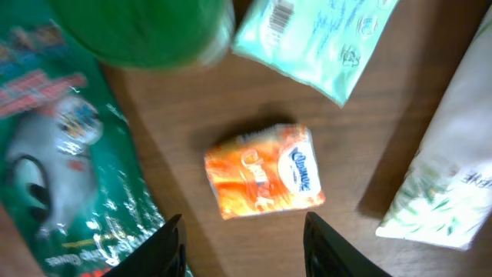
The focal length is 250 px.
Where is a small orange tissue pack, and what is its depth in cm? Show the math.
Location: (262, 166)
Edge pixels: (211, 184), (315, 161)
Apparent size = sqrt((315 - 211)**2 + (184 - 161)**2) = 107 px
Physical size ~ 7.4 cm
Distance = focal length * physical size / apparent size = 250 * 7.4 / 107 = 17.3 cm
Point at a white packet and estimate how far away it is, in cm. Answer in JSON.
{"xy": [441, 205], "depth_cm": 16.3}
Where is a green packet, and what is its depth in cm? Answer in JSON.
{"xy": [311, 38], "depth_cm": 14.4}
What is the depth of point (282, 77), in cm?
17.8
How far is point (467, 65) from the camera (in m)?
0.158
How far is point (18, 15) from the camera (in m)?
0.157
